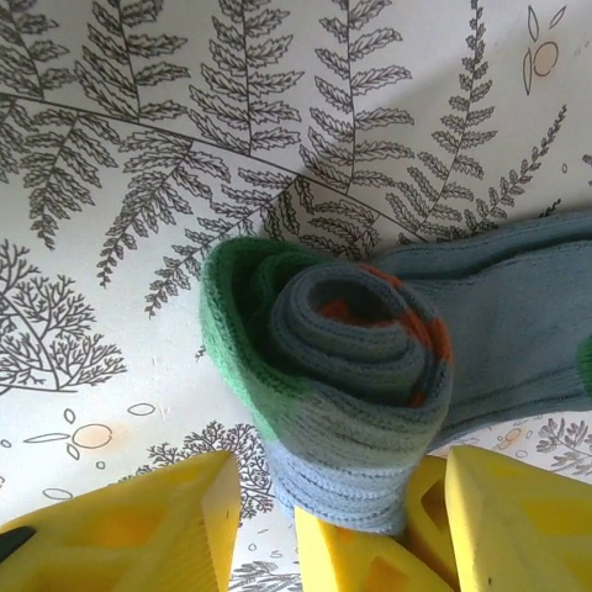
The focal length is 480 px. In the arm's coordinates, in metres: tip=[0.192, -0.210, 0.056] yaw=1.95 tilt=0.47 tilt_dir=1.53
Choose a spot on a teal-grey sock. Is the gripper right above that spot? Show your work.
Teal-grey sock: pixel (349, 370)
Where the gripper would land: (269, 336)
Offset right in the picture ≈ 0.007 m
Offset up in the picture ≈ 0.013 m (measured parallel to the ground, though from here the point appears below the landing spot)
Picture right, in the arm's axes = (cos(yaw), sin(yaw)) = (cos(1.95), sin(1.95)) = (-0.370, 0.929)
Picture up, in the arm's axes = (-sin(yaw), cos(yaw)) = (-0.929, -0.370)
Move = offset right * picture right + offset up * picture up = 0.007 * (-0.370, 0.929) + 0.013 * (-0.929, -0.370) = (-0.015, 0.002) m
New position = tip + move = (0.192, -0.210) + (-0.015, 0.002) = (0.177, -0.208) m
Length of the move = sqrt((-0.015)^2 + 0.002^2) = 0.015 m
Lined up (within 0.02 m)? 0.015 < 0.02, so yes
